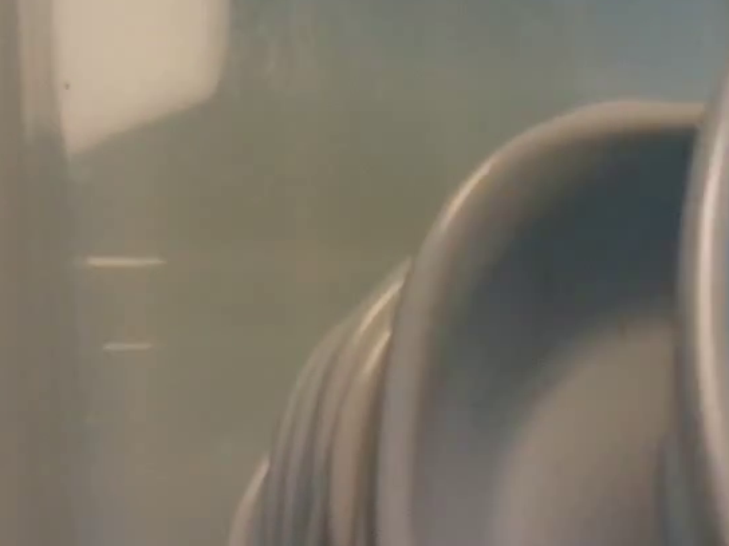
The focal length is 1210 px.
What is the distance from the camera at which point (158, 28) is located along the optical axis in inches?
11.44

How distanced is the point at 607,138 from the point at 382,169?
5.14 inches

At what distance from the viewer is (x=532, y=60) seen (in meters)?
0.32

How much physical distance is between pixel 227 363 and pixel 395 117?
0.08 meters

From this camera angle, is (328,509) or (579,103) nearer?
(328,509)

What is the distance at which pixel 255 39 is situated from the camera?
0.977ft

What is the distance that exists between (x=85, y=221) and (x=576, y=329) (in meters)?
0.13

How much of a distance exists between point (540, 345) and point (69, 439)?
0.395 ft

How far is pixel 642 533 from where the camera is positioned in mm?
172

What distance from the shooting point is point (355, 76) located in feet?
1.00

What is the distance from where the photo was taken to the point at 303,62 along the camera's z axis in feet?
0.98

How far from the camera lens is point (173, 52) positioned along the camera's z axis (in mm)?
290

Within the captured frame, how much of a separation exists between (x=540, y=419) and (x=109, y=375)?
0.385 ft

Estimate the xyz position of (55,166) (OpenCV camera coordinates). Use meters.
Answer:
(-0.067, -0.023, 0.271)

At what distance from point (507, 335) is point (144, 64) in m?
0.15

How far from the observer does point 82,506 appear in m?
0.25

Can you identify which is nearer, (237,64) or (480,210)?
(480,210)

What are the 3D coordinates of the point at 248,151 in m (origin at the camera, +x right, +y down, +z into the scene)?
(-0.027, -0.028, 0.288)

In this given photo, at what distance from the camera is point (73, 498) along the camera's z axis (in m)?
0.25

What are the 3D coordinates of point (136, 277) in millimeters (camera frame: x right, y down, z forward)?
(-50, 1, 270)

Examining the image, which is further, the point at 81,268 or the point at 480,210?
the point at 81,268
